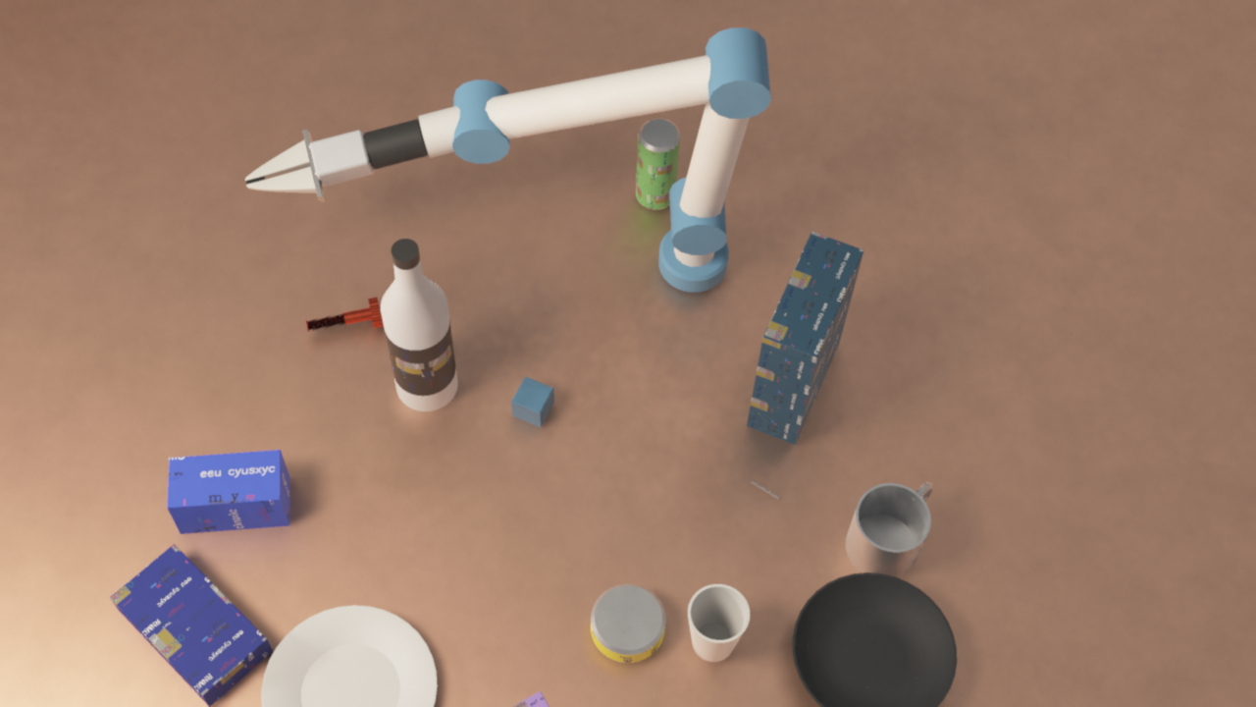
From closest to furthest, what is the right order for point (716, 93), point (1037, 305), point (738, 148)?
point (716, 93), point (738, 148), point (1037, 305)

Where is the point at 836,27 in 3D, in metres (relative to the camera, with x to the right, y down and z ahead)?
(0.296, -0.463, 2.372)

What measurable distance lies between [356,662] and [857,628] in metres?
0.57

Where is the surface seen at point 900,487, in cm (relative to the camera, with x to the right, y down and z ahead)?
(31.3, 15.4, 192.3)

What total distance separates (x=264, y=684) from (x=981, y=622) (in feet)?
2.68

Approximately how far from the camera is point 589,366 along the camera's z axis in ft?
6.85

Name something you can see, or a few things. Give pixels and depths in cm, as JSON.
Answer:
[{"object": "block", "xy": [533, 402], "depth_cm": 201.6}, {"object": "box", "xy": [229, 491], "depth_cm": 190.8}]

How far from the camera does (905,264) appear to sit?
217.4cm

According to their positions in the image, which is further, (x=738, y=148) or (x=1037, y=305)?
(x=1037, y=305)

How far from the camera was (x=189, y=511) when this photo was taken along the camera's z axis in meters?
1.91

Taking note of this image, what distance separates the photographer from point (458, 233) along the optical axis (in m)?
2.18

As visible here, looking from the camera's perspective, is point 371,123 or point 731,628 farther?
point 371,123

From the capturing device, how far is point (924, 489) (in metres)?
1.93

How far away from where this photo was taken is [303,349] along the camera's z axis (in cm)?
209.0

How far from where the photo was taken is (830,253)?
1.92 metres

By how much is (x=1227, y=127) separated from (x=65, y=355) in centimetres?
157.1

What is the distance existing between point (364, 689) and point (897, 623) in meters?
0.61

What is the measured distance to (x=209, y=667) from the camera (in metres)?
1.84
